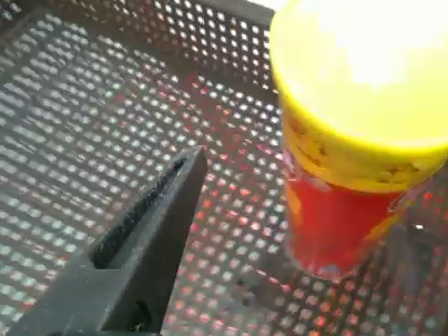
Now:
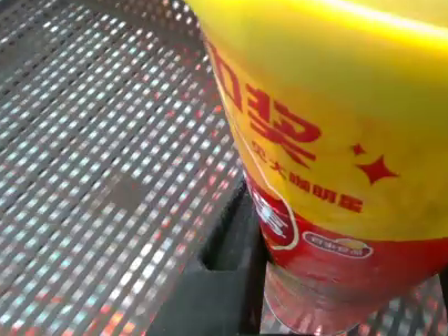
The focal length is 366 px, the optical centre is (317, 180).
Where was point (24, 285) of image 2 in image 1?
hidden
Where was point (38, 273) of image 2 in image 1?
hidden
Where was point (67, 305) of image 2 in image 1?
hidden
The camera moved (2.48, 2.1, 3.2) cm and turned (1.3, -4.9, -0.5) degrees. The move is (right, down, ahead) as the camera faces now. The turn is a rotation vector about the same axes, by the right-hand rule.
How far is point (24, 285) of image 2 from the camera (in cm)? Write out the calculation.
Match in image 1: hidden, so can't triangulate
Estimated depth ≈ 22.7 cm
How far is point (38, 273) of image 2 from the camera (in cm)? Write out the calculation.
Match in image 1: hidden, so can't triangulate
Estimated depth ≈ 23.0 cm
